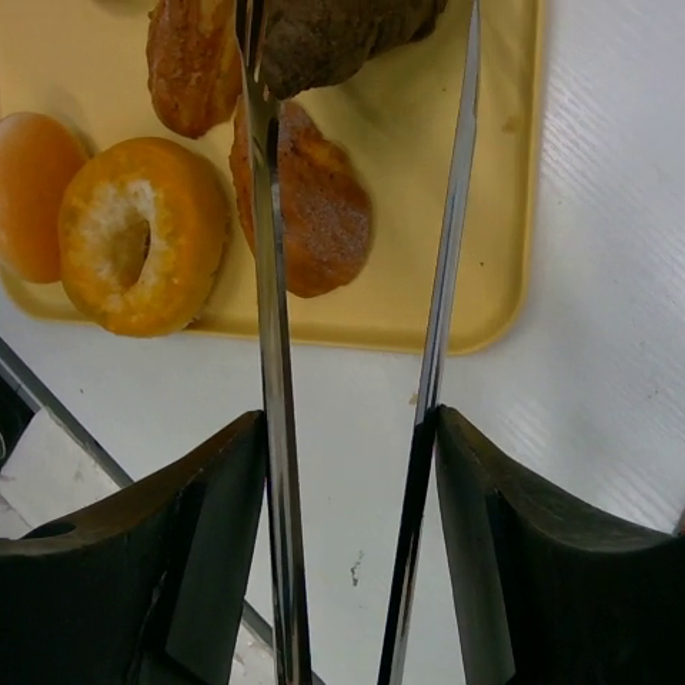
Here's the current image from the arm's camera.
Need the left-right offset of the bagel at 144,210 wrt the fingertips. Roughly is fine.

Left by 99 millimeters.

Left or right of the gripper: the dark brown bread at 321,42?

Left.

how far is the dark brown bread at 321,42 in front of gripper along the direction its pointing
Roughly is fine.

120 millimeters.

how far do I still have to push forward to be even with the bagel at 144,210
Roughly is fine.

135 millimeters.

